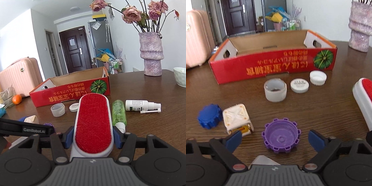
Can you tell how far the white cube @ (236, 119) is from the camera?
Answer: about 17.5 cm
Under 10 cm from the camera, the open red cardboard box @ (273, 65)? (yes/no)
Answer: no
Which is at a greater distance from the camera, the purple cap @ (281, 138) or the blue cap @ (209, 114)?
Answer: the blue cap
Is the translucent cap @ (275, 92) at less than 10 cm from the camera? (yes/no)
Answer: no
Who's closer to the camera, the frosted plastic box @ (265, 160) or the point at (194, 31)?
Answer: the frosted plastic box @ (265, 160)
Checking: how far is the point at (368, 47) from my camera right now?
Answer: about 45.9 cm
